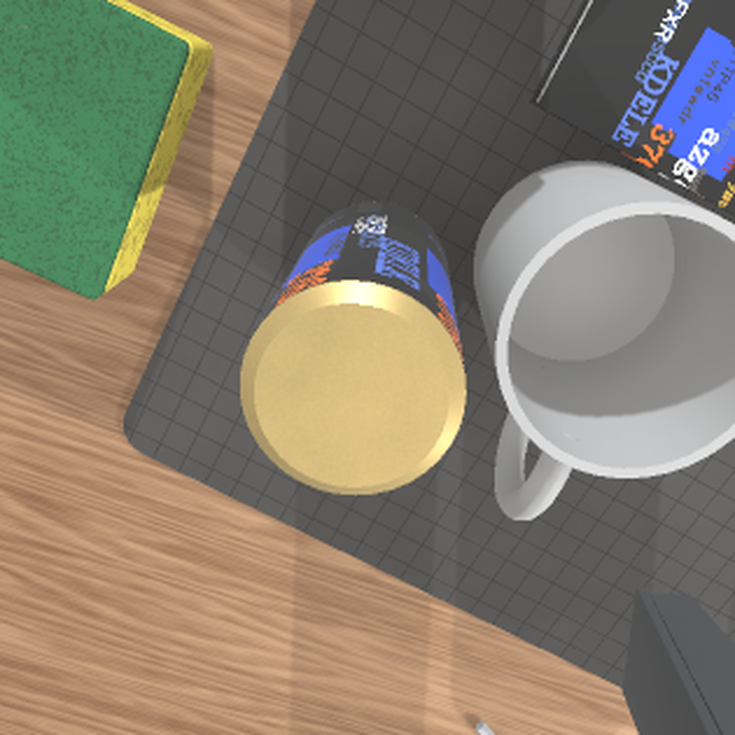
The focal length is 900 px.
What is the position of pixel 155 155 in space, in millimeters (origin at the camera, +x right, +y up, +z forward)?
(-68, 67, 294)

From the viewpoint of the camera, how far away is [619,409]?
0.936 ft

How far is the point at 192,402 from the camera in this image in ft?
1.159

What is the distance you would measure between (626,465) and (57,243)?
0.626ft

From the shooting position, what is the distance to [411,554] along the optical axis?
37.0 cm

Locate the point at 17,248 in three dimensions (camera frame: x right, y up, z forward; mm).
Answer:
(-113, 38, 298)

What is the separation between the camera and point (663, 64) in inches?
11.24

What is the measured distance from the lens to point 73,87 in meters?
0.281

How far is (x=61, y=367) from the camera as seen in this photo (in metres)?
0.353

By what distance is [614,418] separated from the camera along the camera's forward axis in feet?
0.915

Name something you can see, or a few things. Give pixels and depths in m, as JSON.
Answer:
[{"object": "sponge", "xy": [68, 127], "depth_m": 0.285}, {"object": "can", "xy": [358, 355], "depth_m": 0.203}, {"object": "mug", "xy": [619, 330], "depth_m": 0.332}]

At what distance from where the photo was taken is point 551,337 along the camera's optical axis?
1.095 feet
